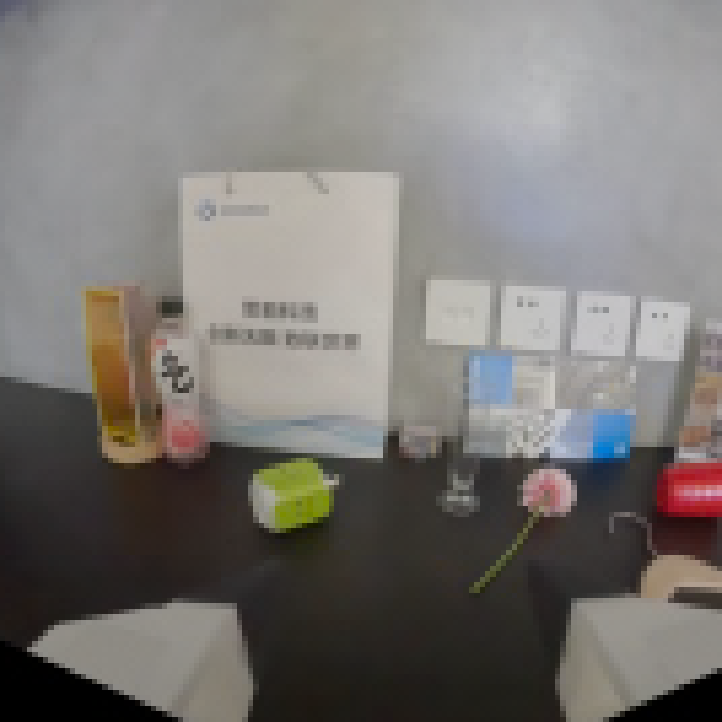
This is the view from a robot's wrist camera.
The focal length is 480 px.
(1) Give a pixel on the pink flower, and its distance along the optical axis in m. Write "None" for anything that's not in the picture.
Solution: <546, 498>, 0.484 m
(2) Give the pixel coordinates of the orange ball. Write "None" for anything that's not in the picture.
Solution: None
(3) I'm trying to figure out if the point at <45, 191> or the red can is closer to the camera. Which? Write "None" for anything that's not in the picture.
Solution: red can
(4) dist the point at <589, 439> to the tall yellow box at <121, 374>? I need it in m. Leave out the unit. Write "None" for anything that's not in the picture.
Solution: 0.631
